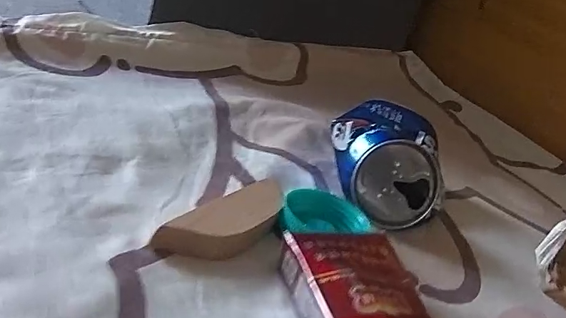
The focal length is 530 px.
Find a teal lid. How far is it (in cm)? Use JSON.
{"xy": [319, 211], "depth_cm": 30.3}
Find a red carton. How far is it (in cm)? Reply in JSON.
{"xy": [358, 309], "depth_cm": 21.1}
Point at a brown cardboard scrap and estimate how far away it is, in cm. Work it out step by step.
Pixel: (223, 223)
Endpoints: (208, 201), (232, 257)
Size in the image = sqrt((232 - 208)**2 + (257 - 201)**2) = 61 px
Real size ~ 3.1 cm
Depth = focal length * real size / size in the image = 530 * 3.1 / 61 = 26.9 cm
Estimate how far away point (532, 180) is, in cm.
48.1
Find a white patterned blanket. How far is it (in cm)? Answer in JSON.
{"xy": [19, 166], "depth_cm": 25.9}
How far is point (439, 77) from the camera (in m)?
0.628
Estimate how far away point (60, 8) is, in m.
0.551
